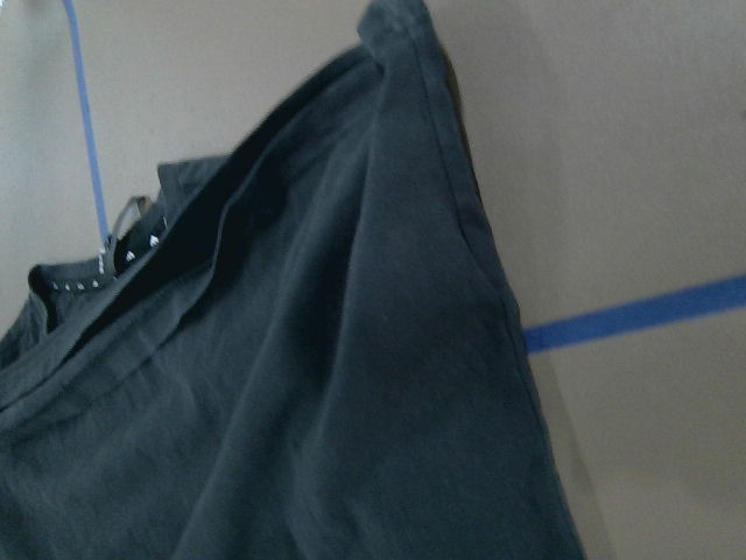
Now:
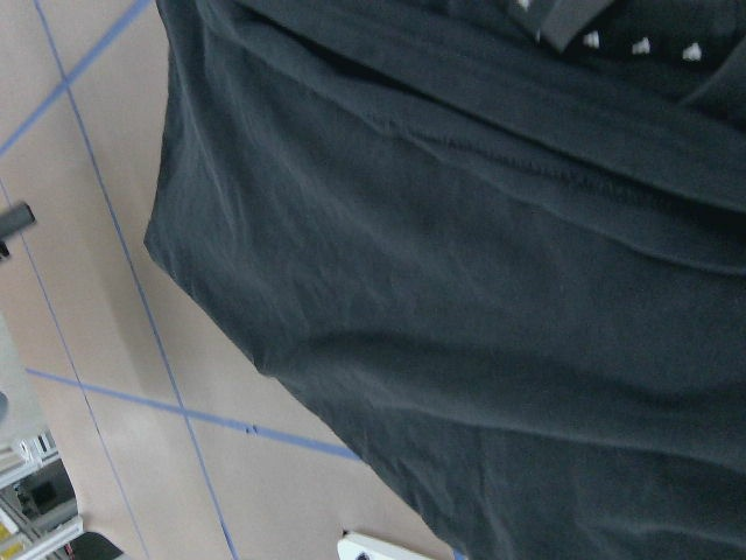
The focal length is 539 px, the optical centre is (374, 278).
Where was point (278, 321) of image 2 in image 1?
out of view
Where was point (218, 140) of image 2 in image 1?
out of view
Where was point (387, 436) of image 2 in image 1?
out of view
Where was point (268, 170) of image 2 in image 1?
out of view
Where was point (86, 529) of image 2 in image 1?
out of view
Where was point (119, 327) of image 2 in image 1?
out of view
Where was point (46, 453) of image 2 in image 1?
out of view
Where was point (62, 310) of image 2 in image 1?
out of view
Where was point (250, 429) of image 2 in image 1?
out of view
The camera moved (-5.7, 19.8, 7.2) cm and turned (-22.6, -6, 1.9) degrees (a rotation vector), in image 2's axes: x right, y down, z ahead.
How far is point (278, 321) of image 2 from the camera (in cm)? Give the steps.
In image 1: out of view, so can't triangulate
Depth ≈ 45.0 cm
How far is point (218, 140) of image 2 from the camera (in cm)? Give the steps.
In image 1: out of view, so can't triangulate
Depth ≈ 42.0 cm
